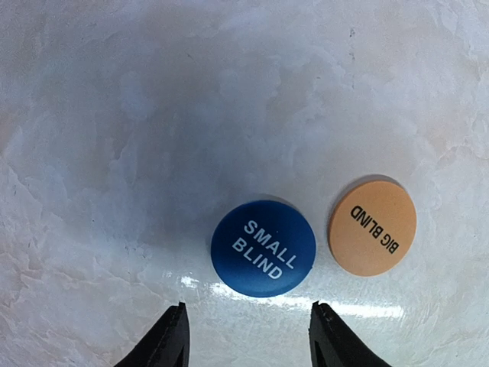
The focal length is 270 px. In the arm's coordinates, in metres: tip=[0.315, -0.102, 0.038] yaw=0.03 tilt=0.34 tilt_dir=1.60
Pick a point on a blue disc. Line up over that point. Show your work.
Blue disc: pixel (263, 248)
Going straight down, the gripper lands at: (248, 283)
Gap right in the image: about 0.008 m
Gap up in the image: about 0.019 m
Image right, in the arm's axes = (cos(yaw), sin(yaw)) = (cos(0.03), sin(0.03)) = (1.000, 0.030)
Image up, in the arm's axes = (-sin(yaw), cos(yaw)) = (-0.030, 1.000)
Move = gap right * image right + gap up * image up = 0.008 * (1.000, 0.030) + 0.019 * (-0.030, 1.000) = (0.007, 0.019) m
Goal = tip + move = (0.315, -0.102) + (0.007, 0.019) = (0.322, -0.083) m
Distance to move = sqrt(0.007^2 + 0.019^2) = 0.02025 m
Lined up already (within 0.02 m)? 0.02025 >= 0.02, so no
